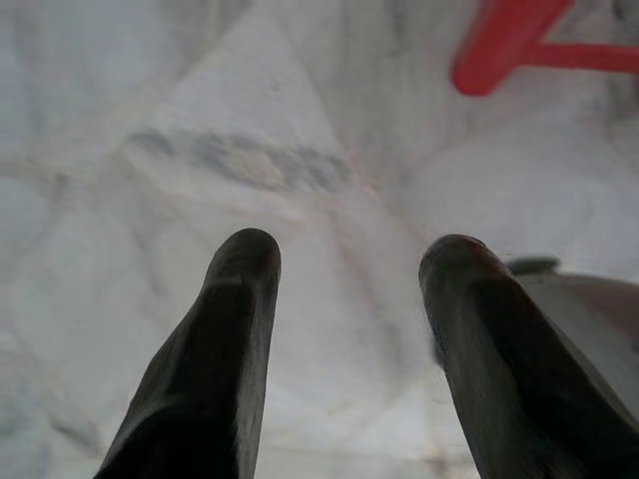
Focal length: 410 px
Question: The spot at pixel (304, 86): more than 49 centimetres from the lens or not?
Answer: Yes

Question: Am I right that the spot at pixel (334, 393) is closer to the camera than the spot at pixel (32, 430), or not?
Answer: Yes

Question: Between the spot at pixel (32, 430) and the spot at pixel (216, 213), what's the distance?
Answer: 59.7 centimetres

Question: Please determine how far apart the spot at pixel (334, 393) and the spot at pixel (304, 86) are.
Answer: 50.1 centimetres

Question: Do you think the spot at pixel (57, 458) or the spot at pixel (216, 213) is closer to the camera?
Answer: The spot at pixel (216, 213)

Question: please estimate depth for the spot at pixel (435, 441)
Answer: 62.4 centimetres

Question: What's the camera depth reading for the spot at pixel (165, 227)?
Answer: 70.0 centimetres

